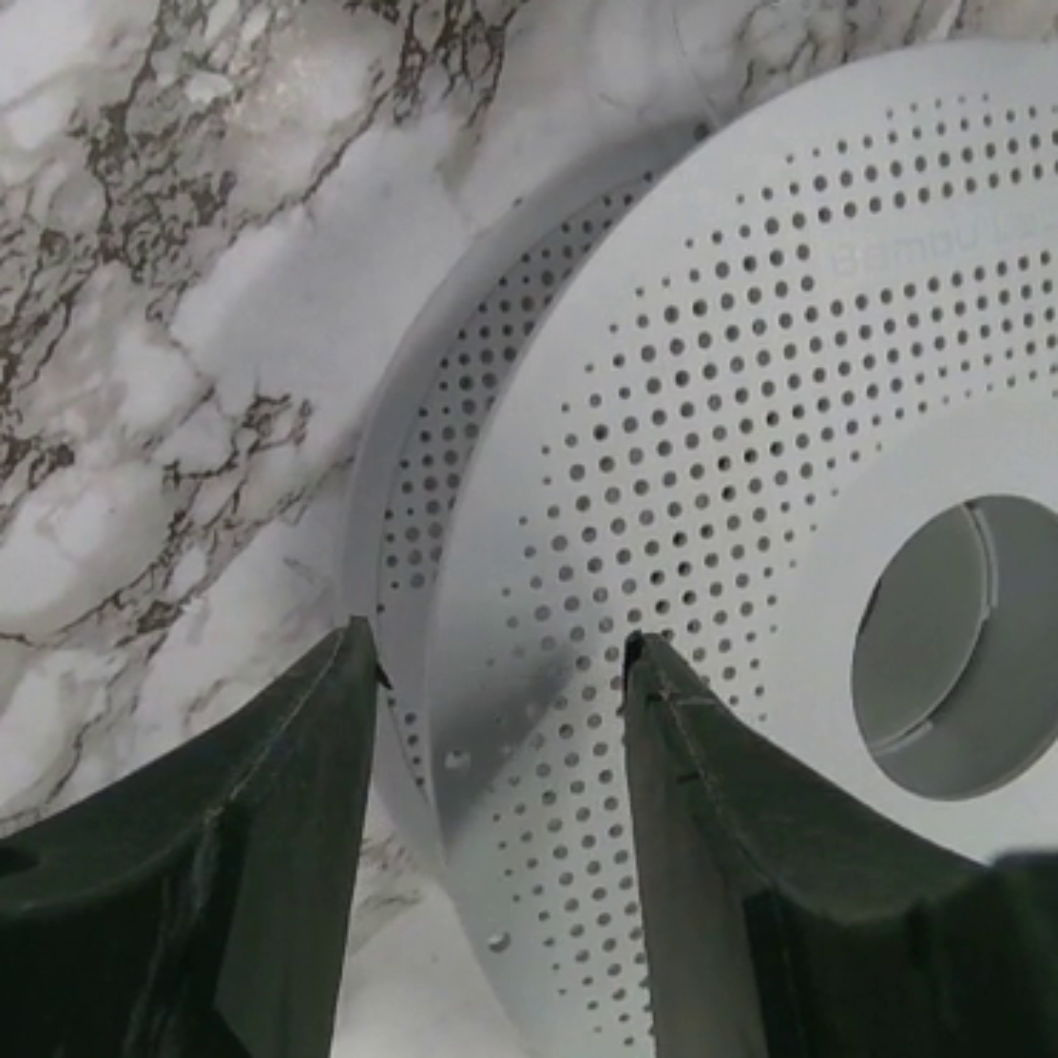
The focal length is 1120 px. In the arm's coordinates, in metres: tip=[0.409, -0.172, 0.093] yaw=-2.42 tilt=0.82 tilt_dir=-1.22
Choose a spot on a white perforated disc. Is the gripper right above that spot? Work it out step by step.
White perforated disc: pixel (979, 280)
Going straight down, the gripper lands at: (482, 650)
Gap right in the image: about 0.082 m
Gap up in the image: about 0.053 m
Image right, in the arm's axes = (cos(yaw), sin(yaw)) = (cos(-2.42), sin(-2.42)) = (-0.751, -0.661)
Image up, in the arm's axes = (-sin(yaw), cos(yaw)) = (0.661, -0.751)
Move = gap right * image right + gap up * image up = 0.082 * (-0.751, -0.661) + 0.053 * (0.661, -0.751) = (-0.027, -0.094) m
Target = tip + move = (0.409, -0.172) + (-0.027, -0.094) = (0.382, -0.266) m
Length of the move = sqrt((-0.027)^2 + (-0.094)^2) = 0.098 m
Lined up (within 0.02 m)? 0.098 >= 0.02, so no
